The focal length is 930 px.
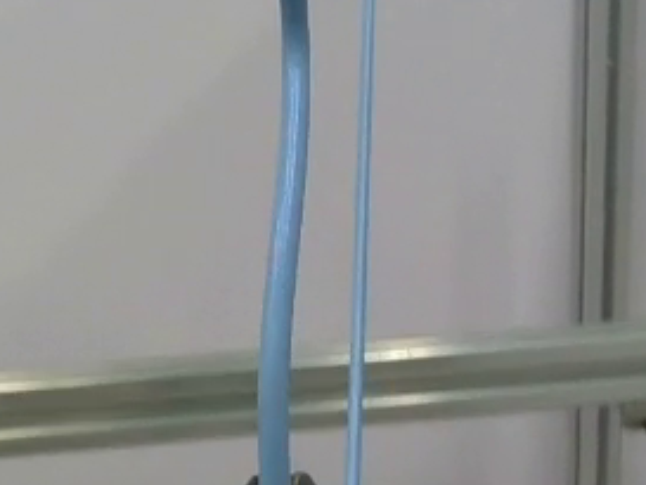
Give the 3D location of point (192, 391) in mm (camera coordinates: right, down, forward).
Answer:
(-53, 60, 371)

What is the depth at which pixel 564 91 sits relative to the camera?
70.6 cm

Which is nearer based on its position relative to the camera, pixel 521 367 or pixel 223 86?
pixel 521 367

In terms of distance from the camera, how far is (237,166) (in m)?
0.679

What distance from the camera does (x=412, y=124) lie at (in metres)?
0.693

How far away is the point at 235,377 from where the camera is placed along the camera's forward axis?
0.372m

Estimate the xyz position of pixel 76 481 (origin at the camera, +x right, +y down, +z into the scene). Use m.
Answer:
(-0.187, 0.181, 0.684)

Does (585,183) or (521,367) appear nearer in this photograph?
(521,367)

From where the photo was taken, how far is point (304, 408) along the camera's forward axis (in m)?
0.375

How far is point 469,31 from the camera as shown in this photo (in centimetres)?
69.2

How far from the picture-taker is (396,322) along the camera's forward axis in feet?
2.317

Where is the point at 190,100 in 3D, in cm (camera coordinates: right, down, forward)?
(-9.3, -9.8, 67.0)

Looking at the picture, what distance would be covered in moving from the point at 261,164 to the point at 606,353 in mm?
348

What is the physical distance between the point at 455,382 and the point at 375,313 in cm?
32.0

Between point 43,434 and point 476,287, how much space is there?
420 mm

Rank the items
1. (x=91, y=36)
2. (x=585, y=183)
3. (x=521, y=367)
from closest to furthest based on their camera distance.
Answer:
1. (x=521, y=367)
2. (x=91, y=36)
3. (x=585, y=183)

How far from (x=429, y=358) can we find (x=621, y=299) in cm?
35.3

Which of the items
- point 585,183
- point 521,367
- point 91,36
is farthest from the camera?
point 585,183

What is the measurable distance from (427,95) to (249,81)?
0.128 m

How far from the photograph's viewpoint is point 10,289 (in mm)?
665

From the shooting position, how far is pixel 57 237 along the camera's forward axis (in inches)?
26.22

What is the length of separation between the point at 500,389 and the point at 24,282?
40.4cm
